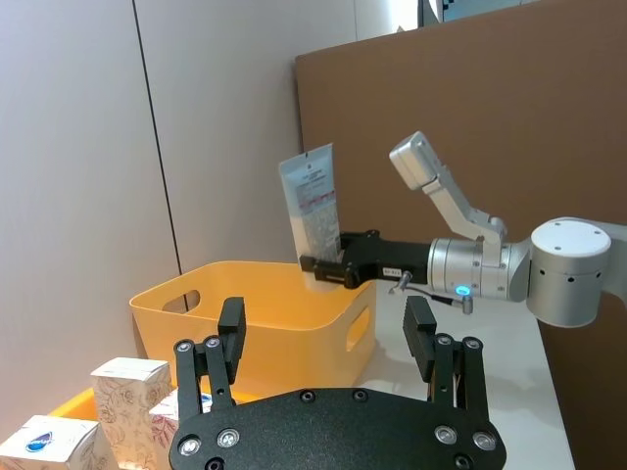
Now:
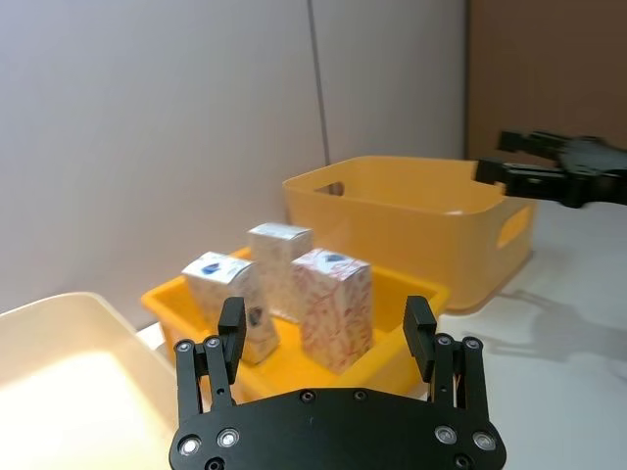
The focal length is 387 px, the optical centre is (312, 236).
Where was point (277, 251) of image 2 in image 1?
[129, 393]
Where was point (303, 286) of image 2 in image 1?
[163, 439]
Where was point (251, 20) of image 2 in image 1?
[89, 137]
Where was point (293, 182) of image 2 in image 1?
[143, 299]
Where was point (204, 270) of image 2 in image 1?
[30, 446]
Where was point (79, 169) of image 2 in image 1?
out of view
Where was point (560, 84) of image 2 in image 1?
[379, 189]
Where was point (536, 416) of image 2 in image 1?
out of view
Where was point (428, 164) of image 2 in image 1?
[281, 268]
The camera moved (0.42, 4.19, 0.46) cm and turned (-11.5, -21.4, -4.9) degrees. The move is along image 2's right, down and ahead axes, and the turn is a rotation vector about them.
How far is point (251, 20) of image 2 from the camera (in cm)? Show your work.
In image 1: (89, 137)
Lens distortion: small
Without the rotation = (89, 137) rotated by (11.5, 21.4, 4.9) degrees = (256, 55)
Parallax in y = 55 − 20 = 35 px
Pixels from centre = 55 − 236 = -181 px
Depth = (focal length × move down − pixels from centre × move ahead) ÷ parallax = (387 × 4.19 − (-181) × 0.46) ÷ 35 = (1621.53 − (-83.26)) ÷ 35 = 1704.79 ÷ 35 = 48.7 cm
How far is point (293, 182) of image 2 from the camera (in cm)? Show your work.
In image 1: (143, 299)
Lens distortion: small
Without the rotation = (143, 299) rotated by (11.5, 21.4, 4.9) degrees = (297, 211)
Parallax in y = 211 − 182 = 29 px
Pixels from centre = 211 − 236 = -25 px
Depth = (focal length × move down − pixels from centre × move ahead) ÷ parallax = (387 × 4.19 − (-25) × 0.46) ÷ 29 = (1621.53 − (-11.5)) ÷ 29 = 1633.03 ÷ 29 = 56.3 cm
